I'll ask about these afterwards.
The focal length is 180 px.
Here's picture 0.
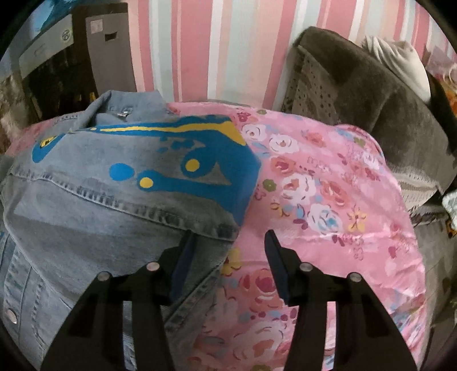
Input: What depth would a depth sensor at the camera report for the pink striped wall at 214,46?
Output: About 48.8 centimeters.
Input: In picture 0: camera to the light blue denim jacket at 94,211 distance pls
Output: About 10.6 centimeters.
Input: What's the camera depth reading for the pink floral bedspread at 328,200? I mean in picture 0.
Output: About 15.7 centimeters.
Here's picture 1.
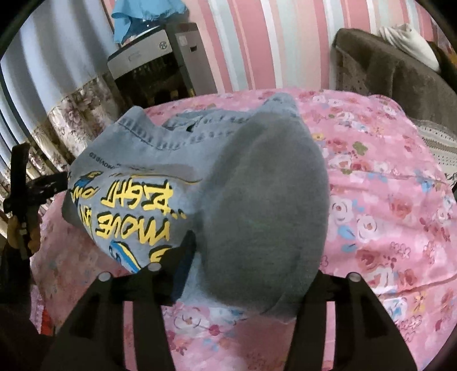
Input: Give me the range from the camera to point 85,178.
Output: About 17.8 centimeters.
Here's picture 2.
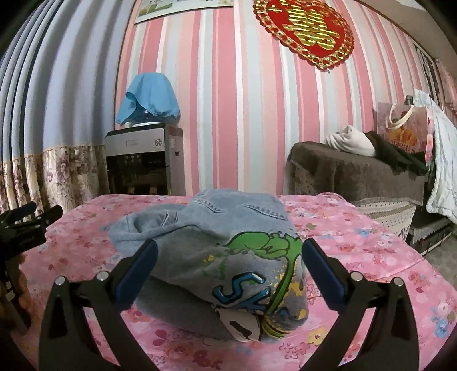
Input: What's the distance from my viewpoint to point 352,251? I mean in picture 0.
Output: About 12.5 centimeters.
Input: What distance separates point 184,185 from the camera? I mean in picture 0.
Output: About 12.1 centimeters.
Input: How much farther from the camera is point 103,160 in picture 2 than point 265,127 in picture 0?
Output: 68.8 centimeters.
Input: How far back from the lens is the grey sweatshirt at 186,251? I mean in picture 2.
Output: About 14.2 centimeters.
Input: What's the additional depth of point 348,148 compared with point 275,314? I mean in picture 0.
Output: About 12.4 centimeters.
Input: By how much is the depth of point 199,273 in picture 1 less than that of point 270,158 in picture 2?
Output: 92.1 centimeters.
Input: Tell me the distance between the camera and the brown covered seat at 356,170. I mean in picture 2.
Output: About 54.4 centimeters.
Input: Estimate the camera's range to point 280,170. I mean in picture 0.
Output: About 17.8 centimeters.
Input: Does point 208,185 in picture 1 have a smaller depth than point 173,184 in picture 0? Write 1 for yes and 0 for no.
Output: 0
